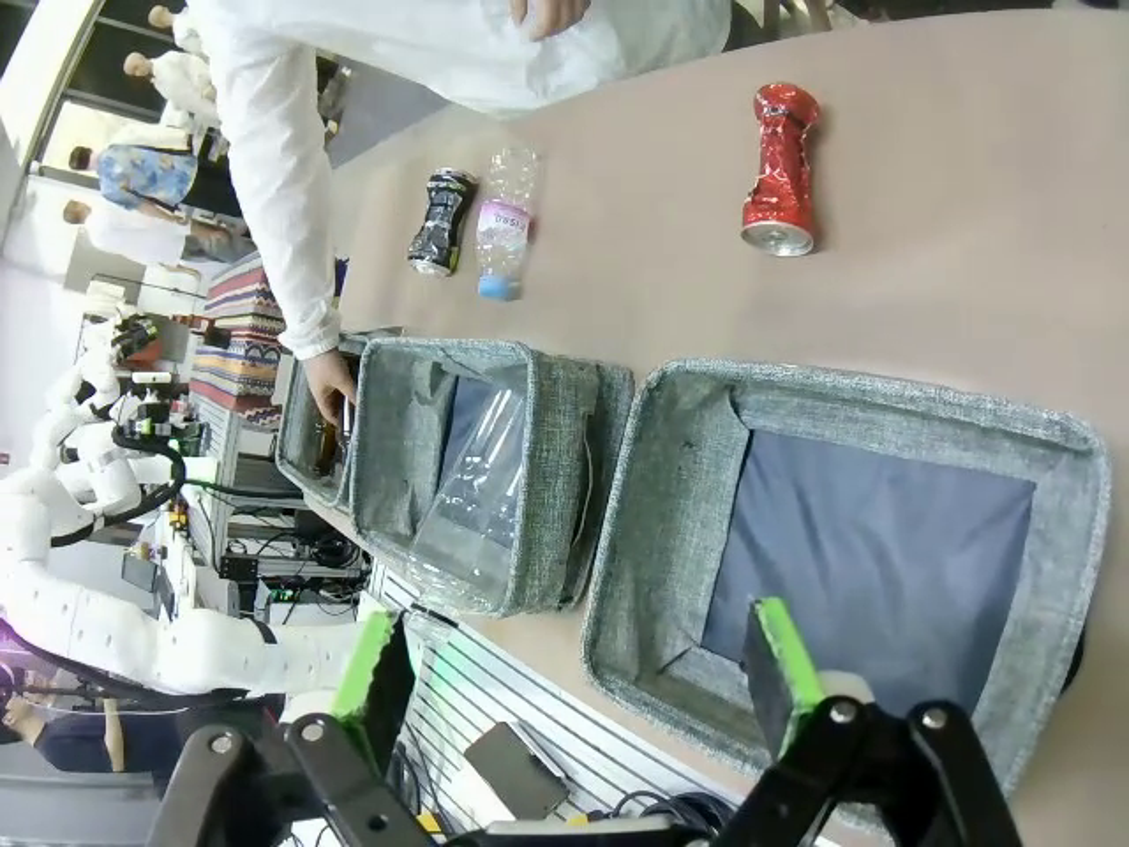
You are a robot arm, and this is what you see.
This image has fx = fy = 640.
Would a 2.4 centimeters slot accommodate the small plastic bottle near <512, 180> widthwise?
A) No
B) Yes
Answer: A
The small plastic bottle near <512, 180> or the crushed red can, farther from camera?
A) the small plastic bottle
B) the crushed red can
Answer: A
